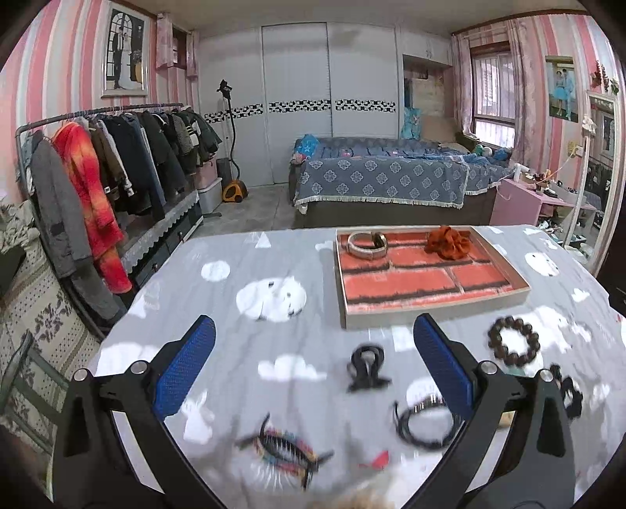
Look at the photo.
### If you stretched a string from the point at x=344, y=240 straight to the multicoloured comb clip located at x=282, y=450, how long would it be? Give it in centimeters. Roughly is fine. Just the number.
41

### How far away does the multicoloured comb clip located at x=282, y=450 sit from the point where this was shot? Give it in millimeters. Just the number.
163

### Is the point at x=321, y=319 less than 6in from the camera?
no

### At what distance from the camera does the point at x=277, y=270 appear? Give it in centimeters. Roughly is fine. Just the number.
44

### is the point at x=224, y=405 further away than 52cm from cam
no

